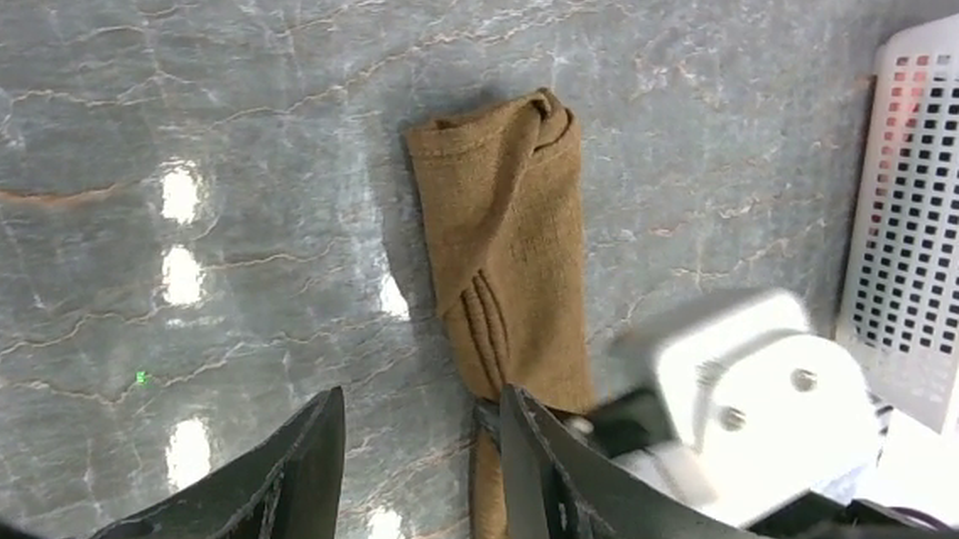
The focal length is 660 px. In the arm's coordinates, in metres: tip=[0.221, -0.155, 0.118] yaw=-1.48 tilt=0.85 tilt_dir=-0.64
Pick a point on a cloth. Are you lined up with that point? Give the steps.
Cloth: at (498, 166)
Spot straight below the gripper: (236, 304)
Gap right in the image ≈ 0.105 m
Gap up in the image ≈ 0.045 m
Image right, in the arm's axes = (cos(yaw), sin(yaw)) = (cos(-1.48), sin(-1.48)) = (0.091, -0.996)
Image up, in the arm's axes = (-sin(yaw), cos(yaw)) = (0.996, 0.091)
Move = gap right × image right + gap up × image up = 0.105 × (0.091, -0.996) + 0.045 × (0.996, 0.091) = (0.054, -0.100) m
Target = tip + move = (0.221, -0.155) + (0.054, -0.100) = (0.275, -0.255) m
Length of the move = √(0.054² + (-0.100)²) = 0.114 m
Lined up (within 0.02 m)? 0.114 ≥ 0.02, so no
